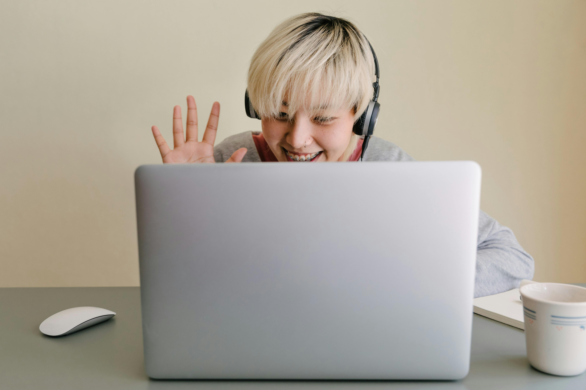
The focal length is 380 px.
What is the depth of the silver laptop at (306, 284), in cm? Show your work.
Edges: (139, 269), (475, 269)
Physical size ≈ 36.0 cm
Size in pixels = 475 - 139 = 336 px
Depth = focal length × physical size / size in pixels = 380 × 36.0 / 336 = 40.7 cm
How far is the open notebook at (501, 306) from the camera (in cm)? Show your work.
Edges: (473, 308), (523, 308)
Physical size ≈ 8.6 cm
Size in pixels = 523 - 473 = 50 px
Depth = focal length × physical size / size in pixels = 380 × 8.6 / 50 = 65.4 cm
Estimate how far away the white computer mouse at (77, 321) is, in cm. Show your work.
Edges: (41, 332), (106, 309)
Physical size ≈ 10.4 cm
Size in pixels = √((106 - 41)² + (332 - 309)²) = 69 px
Depth = focal length × physical size / size in pixels = 380 × 10.4 / 69 = 57.3 cm
